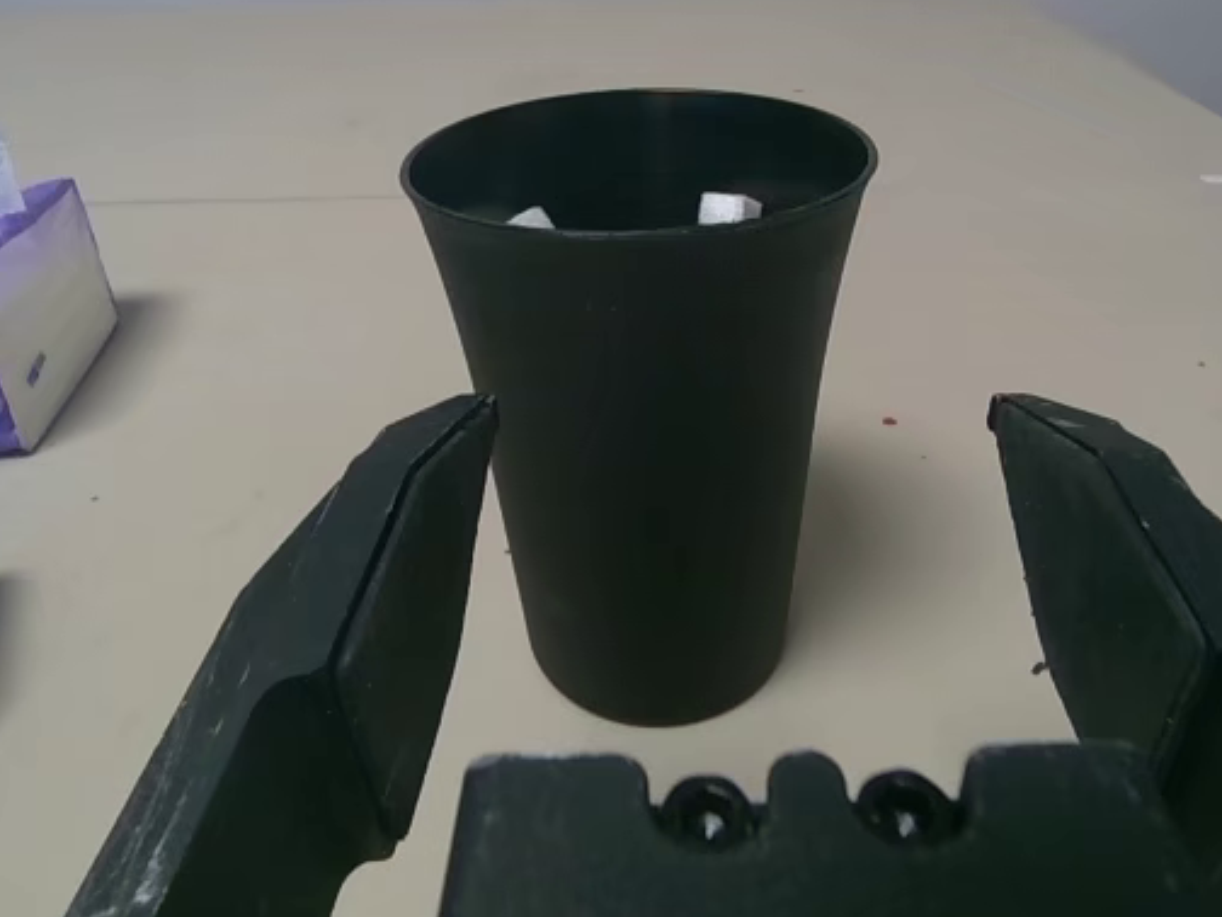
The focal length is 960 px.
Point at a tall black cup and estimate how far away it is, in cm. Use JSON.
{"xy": [648, 343], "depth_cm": 15.8}
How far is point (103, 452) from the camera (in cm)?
31.0
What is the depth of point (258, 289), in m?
0.419
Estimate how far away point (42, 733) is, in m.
0.211
